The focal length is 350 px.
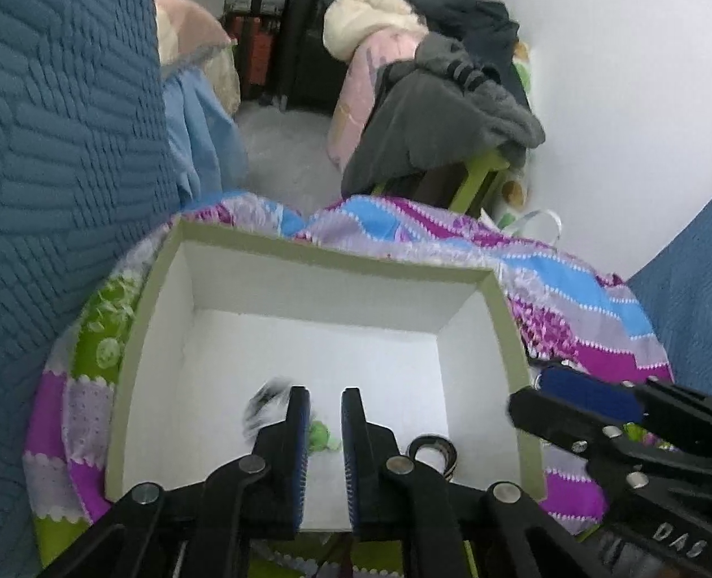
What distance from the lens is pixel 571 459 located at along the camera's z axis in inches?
12.17

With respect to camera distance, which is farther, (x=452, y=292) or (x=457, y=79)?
(x=457, y=79)

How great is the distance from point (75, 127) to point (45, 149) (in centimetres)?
2.8

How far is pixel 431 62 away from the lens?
0.684 meters

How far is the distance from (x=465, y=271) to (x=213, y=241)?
18.6 cm

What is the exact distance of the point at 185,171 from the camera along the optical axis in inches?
12.65

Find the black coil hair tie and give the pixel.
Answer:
[263, 405]

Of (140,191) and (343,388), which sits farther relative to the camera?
(343,388)

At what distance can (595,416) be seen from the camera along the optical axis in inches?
4.08

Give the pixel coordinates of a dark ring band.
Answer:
(435, 450)

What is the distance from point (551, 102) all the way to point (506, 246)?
0.655 m

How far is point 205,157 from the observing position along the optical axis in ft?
1.414

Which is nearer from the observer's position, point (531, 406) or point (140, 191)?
point (531, 406)

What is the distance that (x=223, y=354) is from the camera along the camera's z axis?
0.275 meters

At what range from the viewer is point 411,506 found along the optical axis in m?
0.065

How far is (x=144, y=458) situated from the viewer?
0.153 meters

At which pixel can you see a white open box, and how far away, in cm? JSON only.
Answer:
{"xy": [474, 360], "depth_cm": 27.7}

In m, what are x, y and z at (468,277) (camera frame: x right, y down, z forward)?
(0.088, -0.010, 0.264)

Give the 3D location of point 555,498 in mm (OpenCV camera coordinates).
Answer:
(214, 211, 269)

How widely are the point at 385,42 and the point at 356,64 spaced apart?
0.160 m
